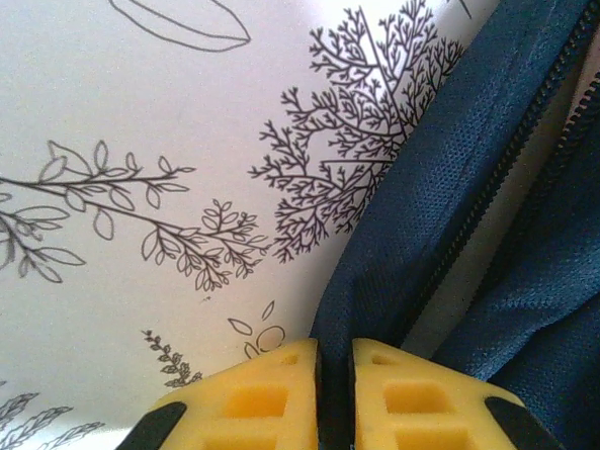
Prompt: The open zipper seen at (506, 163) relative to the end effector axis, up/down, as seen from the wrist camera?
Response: Up by 4.1 centimetres.

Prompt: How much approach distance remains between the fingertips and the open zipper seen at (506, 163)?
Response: About 2.2 centimetres.

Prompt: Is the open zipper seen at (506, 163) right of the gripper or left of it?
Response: Right.

